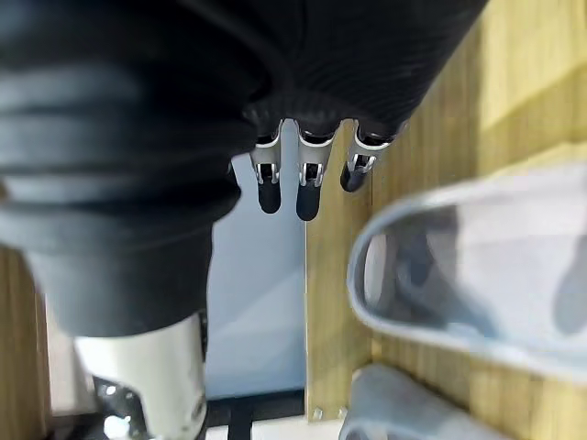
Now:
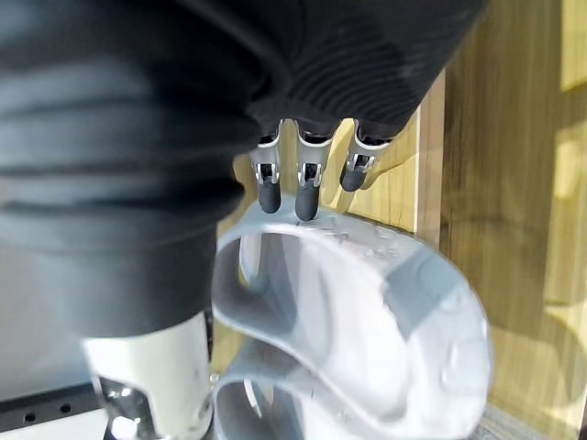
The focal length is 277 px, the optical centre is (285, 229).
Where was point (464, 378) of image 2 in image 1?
out of view
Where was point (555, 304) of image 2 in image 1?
out of view
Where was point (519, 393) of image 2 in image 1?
out of view
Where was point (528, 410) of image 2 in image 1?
out of view
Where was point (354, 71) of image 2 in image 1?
on the gripper
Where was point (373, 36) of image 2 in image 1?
on the gripper
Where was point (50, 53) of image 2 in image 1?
on the gripper
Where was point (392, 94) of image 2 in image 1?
on the gripper
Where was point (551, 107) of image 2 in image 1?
out of view
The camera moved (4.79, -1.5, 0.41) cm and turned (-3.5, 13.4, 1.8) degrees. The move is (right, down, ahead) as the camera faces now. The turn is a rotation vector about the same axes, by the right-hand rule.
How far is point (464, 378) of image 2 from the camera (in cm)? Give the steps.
Same point in image 1: out of view, so can't triangulate
Depth ≈ 11.1 cm
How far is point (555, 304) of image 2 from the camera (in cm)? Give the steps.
Same point in image 1: out of view, so can't triangulate
Depth ≈ 20.5 cm
